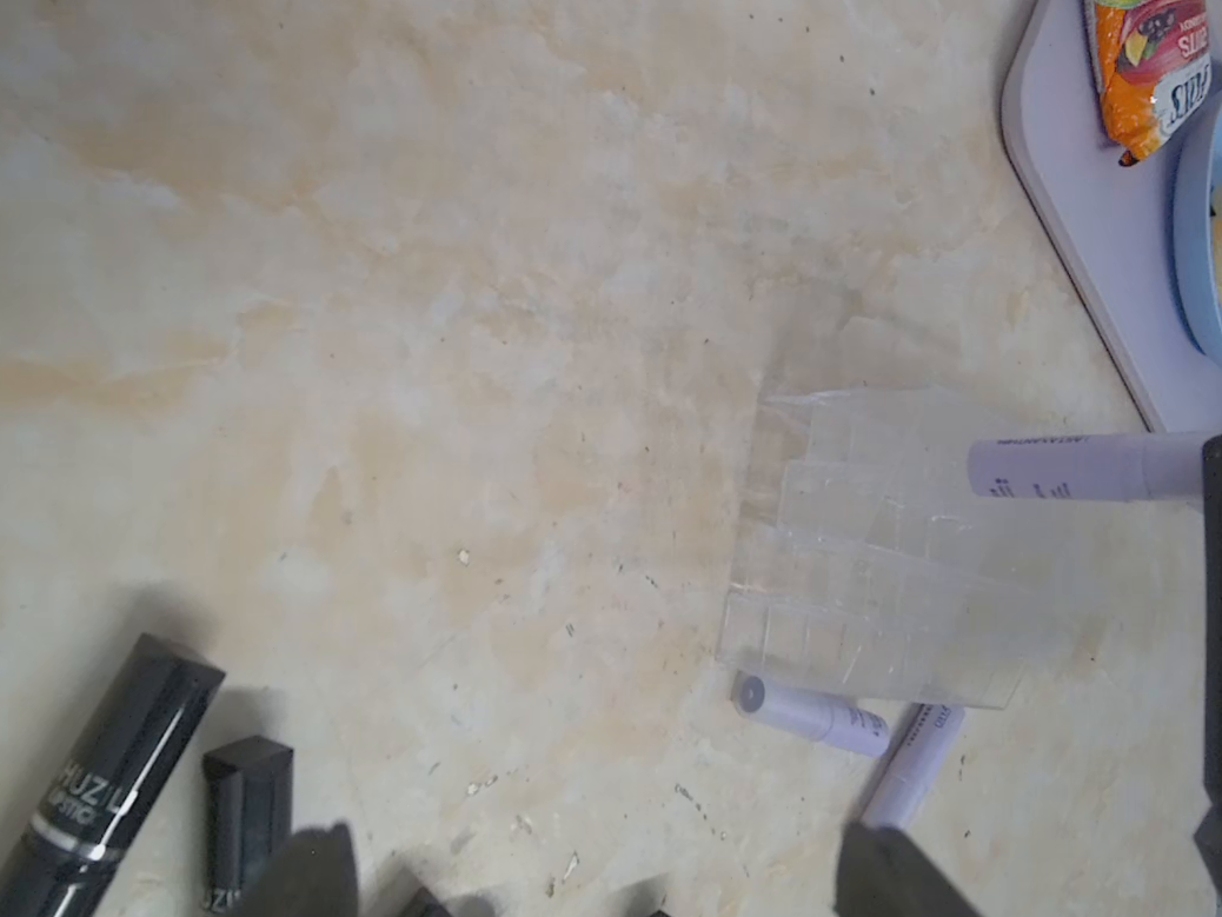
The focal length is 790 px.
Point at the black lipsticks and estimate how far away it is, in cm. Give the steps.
Pixel: (72, 828)
Endpoints: (24, 833), (111, 881)
Span in the image = sqrt((111 - 24)**2 + (881 - 833)**2) = 99 px
Physical span ~ 1.9 cm
Depth = focal length * physical span / span in the image = 790 * 1.9 / 99 = 15.2 cm
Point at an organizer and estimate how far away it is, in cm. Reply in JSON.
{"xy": [872, 584], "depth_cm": 33.8}
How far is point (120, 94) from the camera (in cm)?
17.5
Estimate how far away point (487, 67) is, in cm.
23.0
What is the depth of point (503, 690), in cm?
23.4
